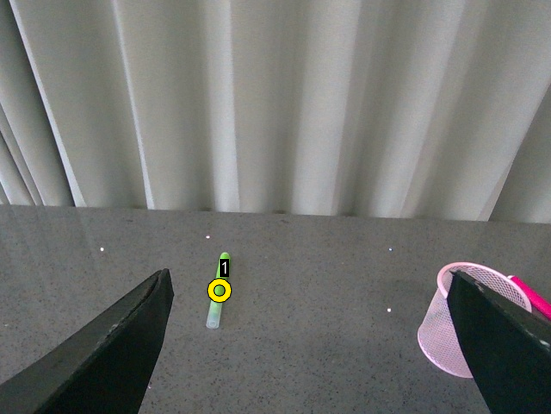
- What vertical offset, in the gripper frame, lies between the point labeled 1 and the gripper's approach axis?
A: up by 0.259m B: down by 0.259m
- B
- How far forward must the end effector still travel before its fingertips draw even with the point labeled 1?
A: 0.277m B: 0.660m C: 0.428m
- A
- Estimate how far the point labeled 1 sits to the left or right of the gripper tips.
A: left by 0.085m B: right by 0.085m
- A
